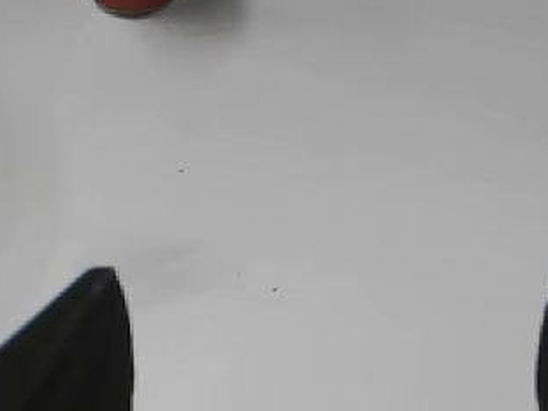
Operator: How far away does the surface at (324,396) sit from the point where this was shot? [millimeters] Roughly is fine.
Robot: It's 331 millimetres away.
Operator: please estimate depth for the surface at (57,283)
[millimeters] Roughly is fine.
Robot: 372 millimetres or so.
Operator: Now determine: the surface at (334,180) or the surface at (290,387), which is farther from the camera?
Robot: The surface at (334,180) is the more distant one.
